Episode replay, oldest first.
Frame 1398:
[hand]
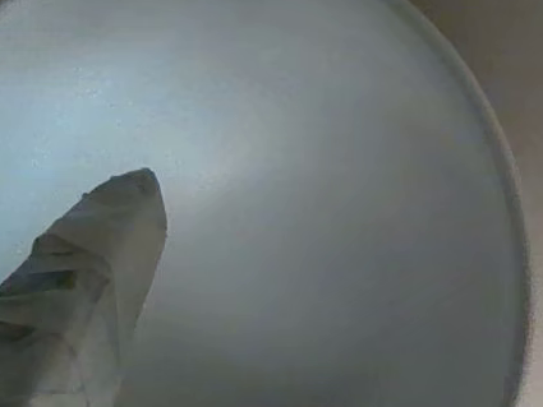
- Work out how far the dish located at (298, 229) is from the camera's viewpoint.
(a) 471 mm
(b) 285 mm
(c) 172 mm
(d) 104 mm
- c
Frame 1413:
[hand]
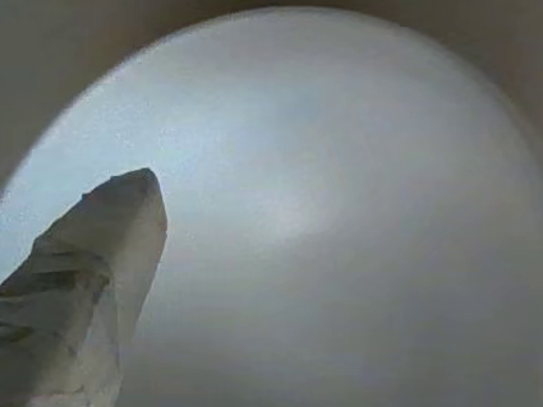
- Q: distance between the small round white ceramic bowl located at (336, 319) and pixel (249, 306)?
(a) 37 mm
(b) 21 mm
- b
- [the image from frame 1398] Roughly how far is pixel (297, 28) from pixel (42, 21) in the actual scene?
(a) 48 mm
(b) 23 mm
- a
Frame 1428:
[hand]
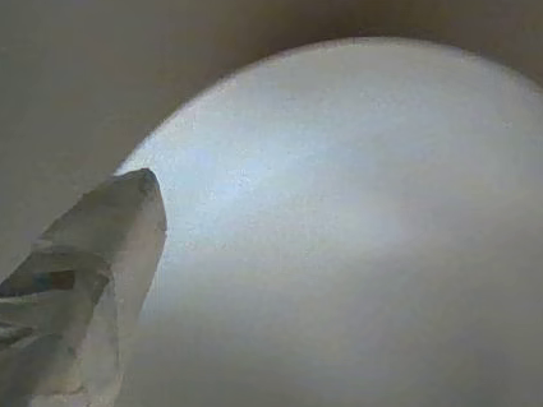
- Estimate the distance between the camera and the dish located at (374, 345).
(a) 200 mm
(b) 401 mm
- a
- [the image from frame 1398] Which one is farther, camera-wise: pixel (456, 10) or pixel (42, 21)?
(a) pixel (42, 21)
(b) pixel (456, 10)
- b
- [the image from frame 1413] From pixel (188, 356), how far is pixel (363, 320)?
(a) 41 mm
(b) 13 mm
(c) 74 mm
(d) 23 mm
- a
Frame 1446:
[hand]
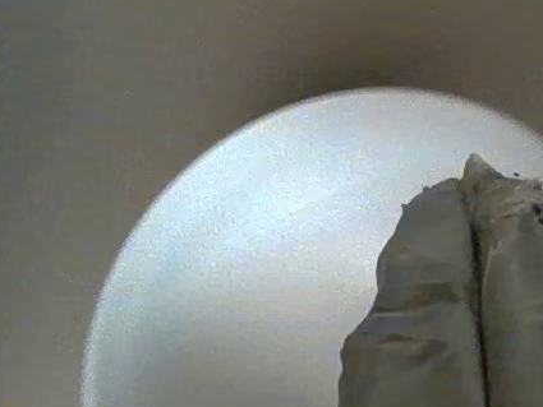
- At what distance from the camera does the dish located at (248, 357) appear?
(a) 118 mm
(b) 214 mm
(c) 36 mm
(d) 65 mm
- b
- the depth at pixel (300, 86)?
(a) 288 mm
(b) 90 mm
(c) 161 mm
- a
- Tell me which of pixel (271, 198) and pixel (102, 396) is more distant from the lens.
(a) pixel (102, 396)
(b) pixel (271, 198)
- b
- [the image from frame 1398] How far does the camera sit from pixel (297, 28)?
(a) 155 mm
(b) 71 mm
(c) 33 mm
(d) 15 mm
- a
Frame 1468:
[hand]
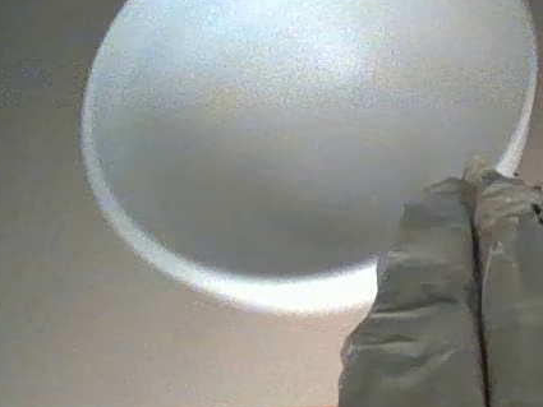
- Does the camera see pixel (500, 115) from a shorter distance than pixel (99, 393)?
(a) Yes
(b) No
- a
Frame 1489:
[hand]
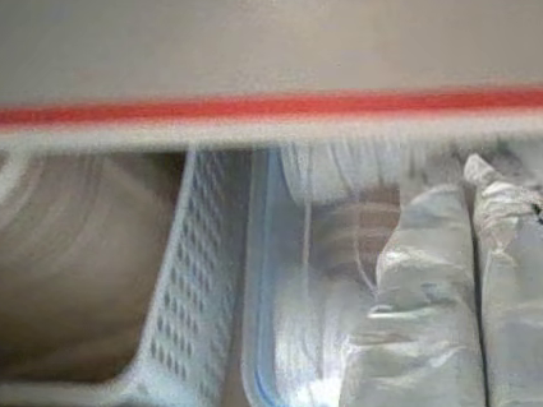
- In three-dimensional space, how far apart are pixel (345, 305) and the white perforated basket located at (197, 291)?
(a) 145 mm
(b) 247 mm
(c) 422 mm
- a
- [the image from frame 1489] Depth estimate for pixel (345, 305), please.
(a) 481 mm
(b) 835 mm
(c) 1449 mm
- a
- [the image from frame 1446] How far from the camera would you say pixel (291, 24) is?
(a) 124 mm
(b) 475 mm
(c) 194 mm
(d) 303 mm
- d
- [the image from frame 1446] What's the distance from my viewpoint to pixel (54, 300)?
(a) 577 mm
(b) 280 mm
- b
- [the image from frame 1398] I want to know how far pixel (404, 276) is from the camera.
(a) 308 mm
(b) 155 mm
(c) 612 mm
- b
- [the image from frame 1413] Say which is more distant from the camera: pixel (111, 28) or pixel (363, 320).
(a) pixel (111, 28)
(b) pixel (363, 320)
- a
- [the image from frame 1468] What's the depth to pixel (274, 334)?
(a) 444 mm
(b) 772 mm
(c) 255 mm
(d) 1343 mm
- c
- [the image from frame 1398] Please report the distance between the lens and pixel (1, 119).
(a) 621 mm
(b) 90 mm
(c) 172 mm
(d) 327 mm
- c
